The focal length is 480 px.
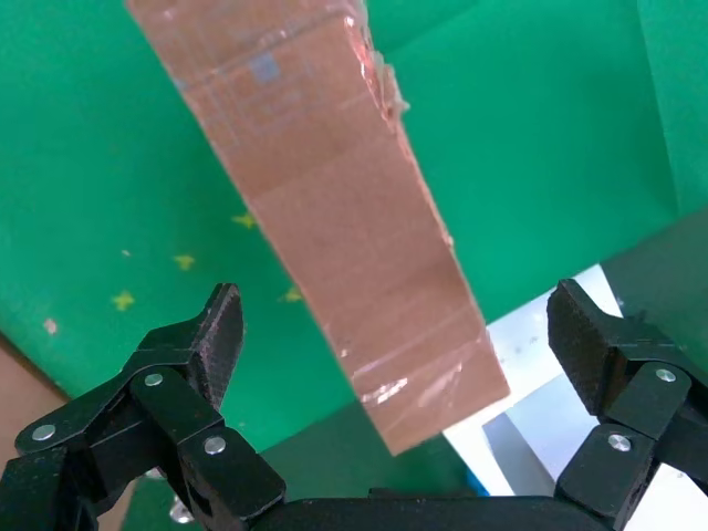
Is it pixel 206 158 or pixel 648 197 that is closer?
pixel 206 158

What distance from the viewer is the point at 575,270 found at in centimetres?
47.8

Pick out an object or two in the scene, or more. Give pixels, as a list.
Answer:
- box (336, 199)

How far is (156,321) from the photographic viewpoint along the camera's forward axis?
37.4 cm

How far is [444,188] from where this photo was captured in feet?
1.334

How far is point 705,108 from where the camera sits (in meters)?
0.436

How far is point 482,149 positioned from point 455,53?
0.080 metres

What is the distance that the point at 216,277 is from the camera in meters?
0.374

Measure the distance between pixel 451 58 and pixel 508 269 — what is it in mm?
200

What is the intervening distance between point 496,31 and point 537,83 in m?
0.056

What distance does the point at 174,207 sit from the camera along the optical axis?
345 mm

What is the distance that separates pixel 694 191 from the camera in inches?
18.73

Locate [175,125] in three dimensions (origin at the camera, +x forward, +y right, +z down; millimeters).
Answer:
(325, -120, -94)

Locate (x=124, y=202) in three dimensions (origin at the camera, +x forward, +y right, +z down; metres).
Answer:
(0.336, -0.159, -0.043)

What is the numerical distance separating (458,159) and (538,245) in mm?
125

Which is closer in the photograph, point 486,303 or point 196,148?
point 196,148

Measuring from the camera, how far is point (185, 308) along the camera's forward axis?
0.376m
